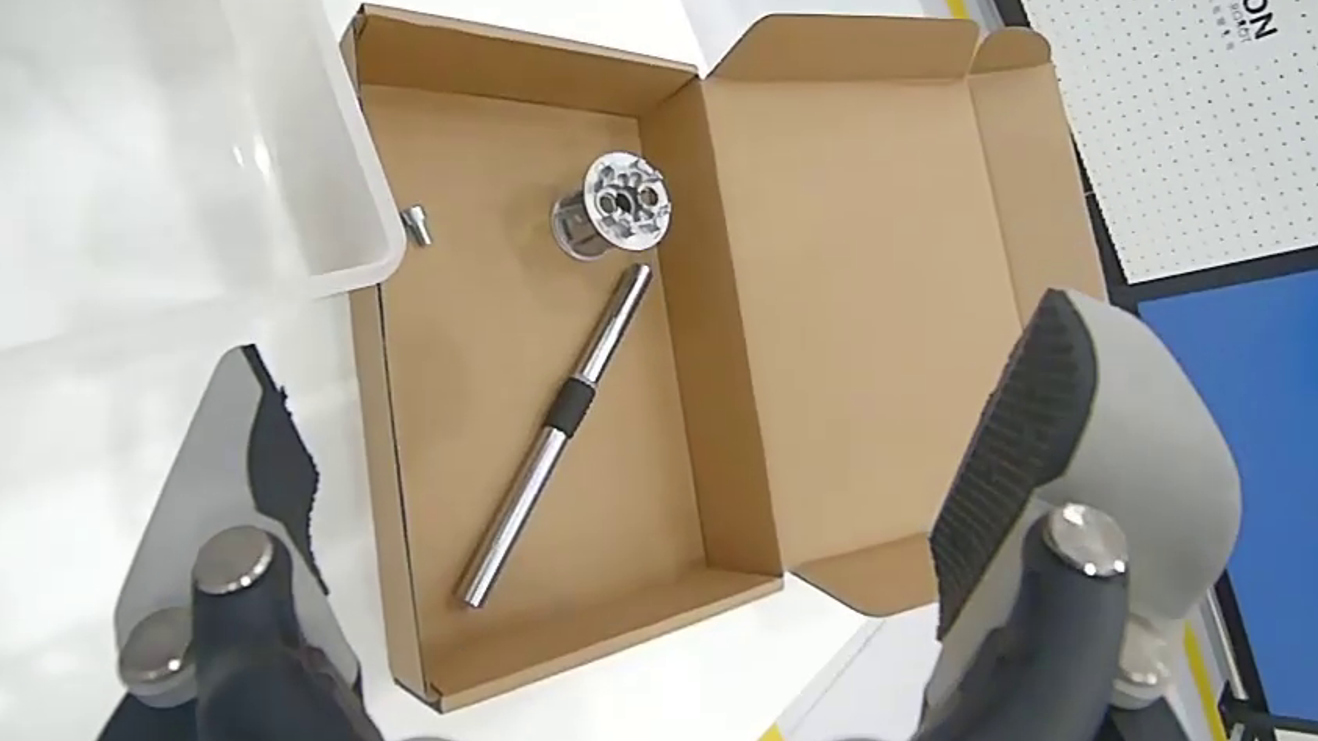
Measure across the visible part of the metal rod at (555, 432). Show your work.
Physical size ≈ 21.1 cm
Edge pixels: (465, 603), (646, 263)
Size in pixels = √((646 - 465)² + (603 - 263)²) = 385 px
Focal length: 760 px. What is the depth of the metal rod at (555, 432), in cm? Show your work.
Depth = focal length · physical size / size in pixels = 760 · 21.1 / 385 = 41.7 cm
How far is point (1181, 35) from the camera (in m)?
1.75
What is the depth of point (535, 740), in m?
0.40
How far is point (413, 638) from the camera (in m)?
0.32
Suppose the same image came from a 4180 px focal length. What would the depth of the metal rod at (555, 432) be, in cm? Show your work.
Depth = focal length · physical size / size in pixels = 4180 · 21.1 / 385 = 229.1 cm
